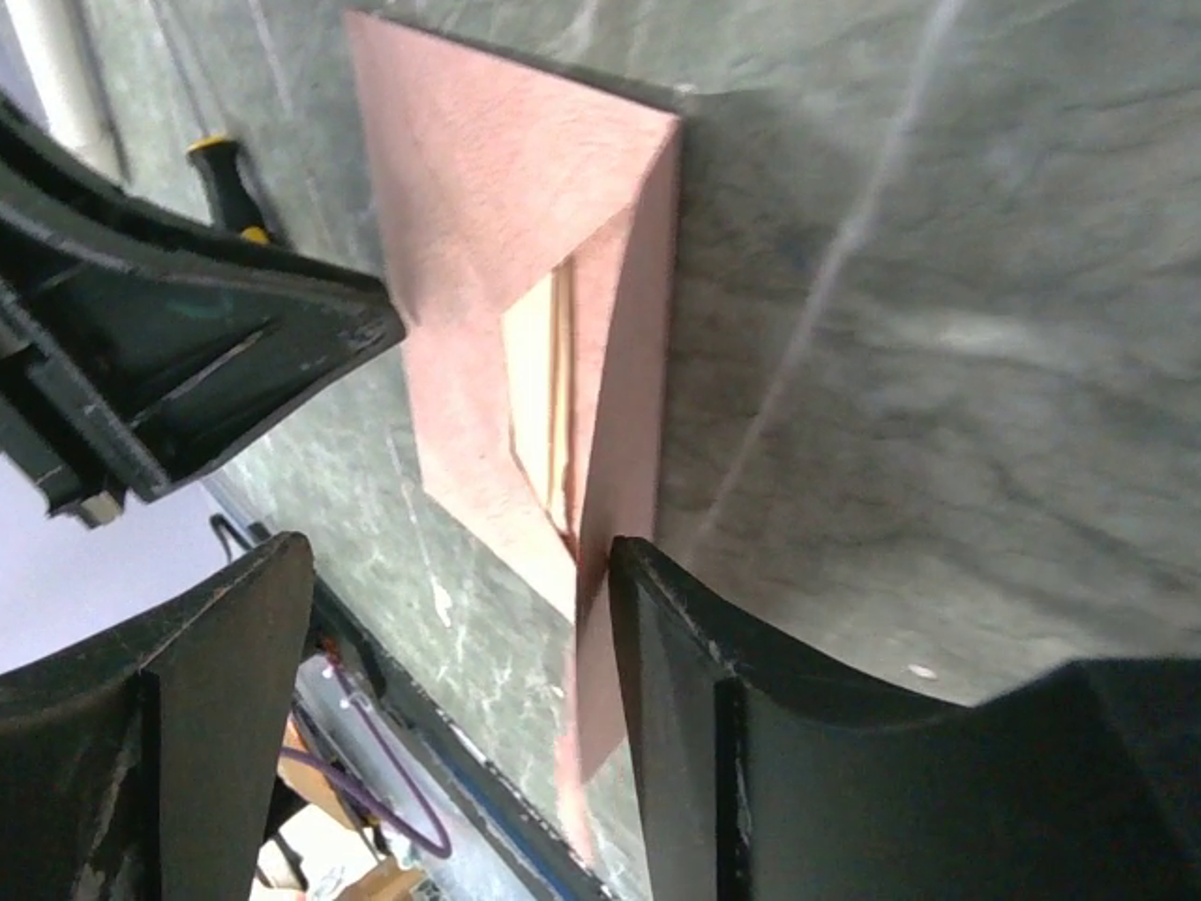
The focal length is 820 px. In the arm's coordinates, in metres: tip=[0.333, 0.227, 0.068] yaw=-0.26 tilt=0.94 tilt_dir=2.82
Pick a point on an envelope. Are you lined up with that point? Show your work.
Envelope: pixel (520, 160)
Going straight down, the gripper lands at: (617, 457)
Error right in the picture: about -0.050 m
Error up in the picture: about 0.039 m
Picture right, in the arm's axes = (cos(yaw), sin(yaw)) = (cos(-0.26), sin(-0.26)) = (0.966, -0.257)
Picture up, in the arm's axes = (-sin(yaw), cos(yaw)) = (0.257, 0.966)
Move = error right * picture right + error up * picture up = -0.050 * (0.966, -0.257) + 0.039 * (0.257, 0.966) = (-0.038, 0.051) m
New position = tip + move = (0.333, 0.227) + (-0.038, 0.051) = (0.295, 0.278) m
Distance to move = sqrt((-0.038)^2 + 0.051^2) = 0.064 m
Lined up (within 0.02 m)? 0.064 >= 0.02, so no
